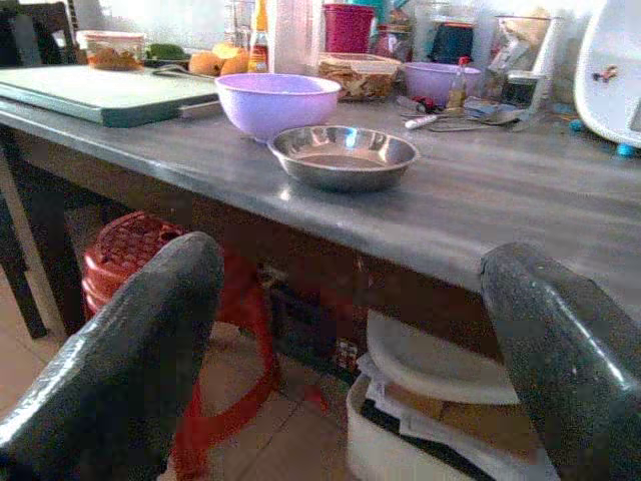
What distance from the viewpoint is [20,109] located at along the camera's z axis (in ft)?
1.760

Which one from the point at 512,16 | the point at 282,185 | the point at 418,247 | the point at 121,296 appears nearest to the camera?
the point at 121,296

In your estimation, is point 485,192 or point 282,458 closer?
point 485,192

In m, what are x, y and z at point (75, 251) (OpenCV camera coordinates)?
(-0.475, 0.030, 0.783)

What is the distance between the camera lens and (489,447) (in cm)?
60.2

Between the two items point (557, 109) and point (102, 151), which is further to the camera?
point (557, 109)

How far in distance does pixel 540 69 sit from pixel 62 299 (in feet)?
3.280

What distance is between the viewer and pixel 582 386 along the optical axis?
6.2 cm

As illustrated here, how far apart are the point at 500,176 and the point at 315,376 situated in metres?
0.777

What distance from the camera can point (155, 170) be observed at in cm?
38.6

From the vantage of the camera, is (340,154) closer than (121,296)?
No

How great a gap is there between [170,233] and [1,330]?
0.840 m

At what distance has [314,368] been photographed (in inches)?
39.99

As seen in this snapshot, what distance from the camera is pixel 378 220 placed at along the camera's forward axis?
0.296 meters

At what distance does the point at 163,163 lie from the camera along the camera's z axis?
1.263 feet

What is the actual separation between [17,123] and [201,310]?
58.1 centimetres

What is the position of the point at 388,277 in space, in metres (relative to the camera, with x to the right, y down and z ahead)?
(0.050, 0.030, 0.294)

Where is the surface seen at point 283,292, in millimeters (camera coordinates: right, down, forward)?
(-84, 133, 954)

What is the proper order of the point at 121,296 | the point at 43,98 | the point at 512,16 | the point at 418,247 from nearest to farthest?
the point at 121,296, the point at 418,247, the point at 43,98, the point at 512,16

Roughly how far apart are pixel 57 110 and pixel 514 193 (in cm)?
55.7

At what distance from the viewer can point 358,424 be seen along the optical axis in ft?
2.331

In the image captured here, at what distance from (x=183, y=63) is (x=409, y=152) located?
0.681 m

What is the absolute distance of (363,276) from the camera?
0.307 metres
